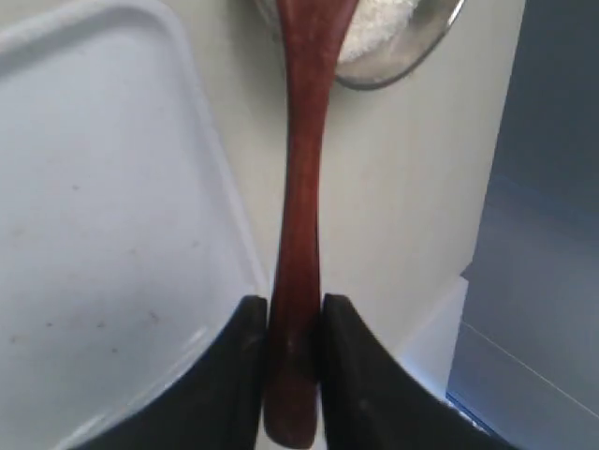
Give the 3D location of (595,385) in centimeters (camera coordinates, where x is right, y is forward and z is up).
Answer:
(65.0, 101.6, -39.4)

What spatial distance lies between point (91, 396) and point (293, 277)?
0.768 feet

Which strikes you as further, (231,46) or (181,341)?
(181,341)

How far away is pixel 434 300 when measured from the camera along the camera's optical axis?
0.684 meters

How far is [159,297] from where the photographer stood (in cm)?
28.1

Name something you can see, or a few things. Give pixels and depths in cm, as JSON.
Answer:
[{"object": "rice", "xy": [383, 22], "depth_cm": 24.6}, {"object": "bowl", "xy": [414, 63], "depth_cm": 24.6}, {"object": "spoon", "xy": [301, 169], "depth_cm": 10.2}]

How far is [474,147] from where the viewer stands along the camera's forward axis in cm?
52.4

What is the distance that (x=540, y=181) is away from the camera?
0.835 m

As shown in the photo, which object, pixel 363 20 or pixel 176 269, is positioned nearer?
pixel 363 20

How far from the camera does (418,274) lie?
587mm

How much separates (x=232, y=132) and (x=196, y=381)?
0.659ft

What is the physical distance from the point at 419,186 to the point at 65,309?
1.130 ft

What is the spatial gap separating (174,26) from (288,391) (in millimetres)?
165

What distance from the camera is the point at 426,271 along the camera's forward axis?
23.71 inches

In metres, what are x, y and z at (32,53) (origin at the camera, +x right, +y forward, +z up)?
(-0.099, 0.174, 0.056)

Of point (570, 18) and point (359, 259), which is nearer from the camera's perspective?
point (359, 259)

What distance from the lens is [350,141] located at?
0.350 m

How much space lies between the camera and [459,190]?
1.813 ft
